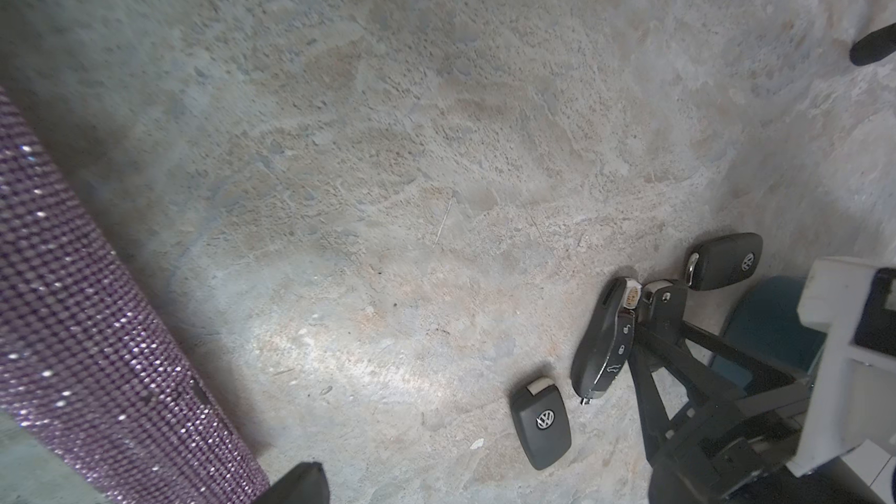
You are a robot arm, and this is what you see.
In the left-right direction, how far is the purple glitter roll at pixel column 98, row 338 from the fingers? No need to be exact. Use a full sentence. Seen from the wrist camera, the purple glitter roll at pixel column 98, row 338 is offset from the fingertips by 4 inches to the left.
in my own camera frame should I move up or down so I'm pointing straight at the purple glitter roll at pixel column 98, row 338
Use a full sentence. Judging by the wrist camera, the tool tip reaches alignment with the purple glitter roll at pixel column 98, row 338 by moving up.
